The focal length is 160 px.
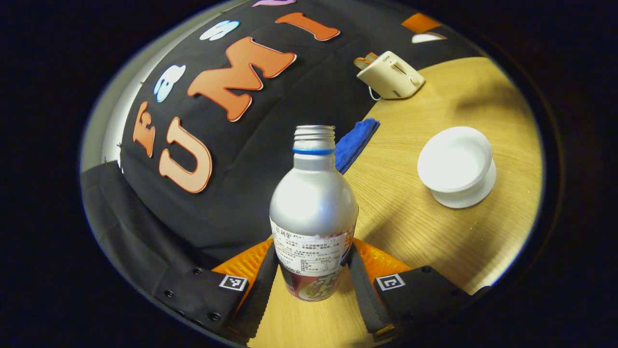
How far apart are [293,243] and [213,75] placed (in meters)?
0.588

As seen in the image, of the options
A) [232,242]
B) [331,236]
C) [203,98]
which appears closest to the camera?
[331,236]

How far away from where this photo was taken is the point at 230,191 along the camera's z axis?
0.475 metres

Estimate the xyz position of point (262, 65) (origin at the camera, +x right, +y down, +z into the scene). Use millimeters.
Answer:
(-145, -394, 346)

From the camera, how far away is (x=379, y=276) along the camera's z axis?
0.219 ft

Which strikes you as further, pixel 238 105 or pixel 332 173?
pixel 238 105

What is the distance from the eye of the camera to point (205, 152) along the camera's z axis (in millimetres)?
417

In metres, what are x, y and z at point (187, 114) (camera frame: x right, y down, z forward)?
(-0.418, -0.239, 0.360)

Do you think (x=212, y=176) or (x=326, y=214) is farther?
(x=212, y=176)

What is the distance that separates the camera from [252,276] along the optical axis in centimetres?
7.0

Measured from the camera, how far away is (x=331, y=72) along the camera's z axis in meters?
0.389

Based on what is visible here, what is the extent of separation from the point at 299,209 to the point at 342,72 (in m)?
0.532

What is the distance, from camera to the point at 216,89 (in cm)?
35.2

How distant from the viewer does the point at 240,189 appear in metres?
0.480

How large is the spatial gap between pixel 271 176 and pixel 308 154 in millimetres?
426

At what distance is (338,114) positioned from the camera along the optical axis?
17.89 inches

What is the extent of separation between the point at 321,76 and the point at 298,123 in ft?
0.654

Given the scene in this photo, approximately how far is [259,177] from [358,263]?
0.446 metres

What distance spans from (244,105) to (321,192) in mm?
449

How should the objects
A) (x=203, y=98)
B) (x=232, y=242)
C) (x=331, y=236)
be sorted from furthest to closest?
1. (x=232, y=242)
2. (x=203, y=98)
3. (x=331, y=236)

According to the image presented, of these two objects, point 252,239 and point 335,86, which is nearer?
point 335,86

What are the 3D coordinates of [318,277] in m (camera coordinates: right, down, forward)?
(0.007, 0.080, 0.084)

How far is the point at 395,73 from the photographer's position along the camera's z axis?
9.46 inches
